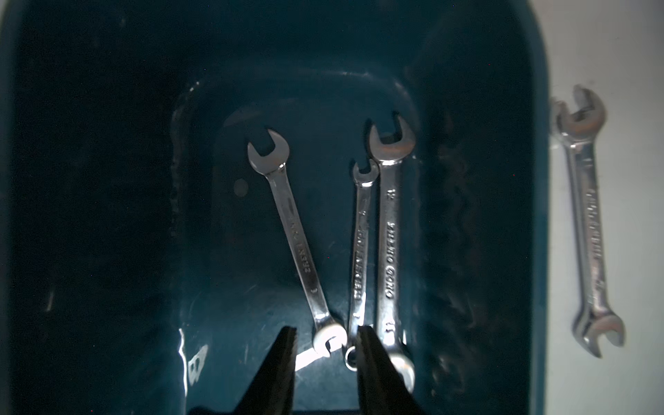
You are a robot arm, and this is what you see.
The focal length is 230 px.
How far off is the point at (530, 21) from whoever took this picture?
It's about 0.069m away.
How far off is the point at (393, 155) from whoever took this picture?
It's about 0.131m away.
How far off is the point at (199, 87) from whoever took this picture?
It's about 0.124m away.
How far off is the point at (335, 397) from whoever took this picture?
It's about 0.135m away.
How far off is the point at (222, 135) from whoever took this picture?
It's about 0.127m away.
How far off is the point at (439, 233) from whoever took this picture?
It's about 0.120m away.
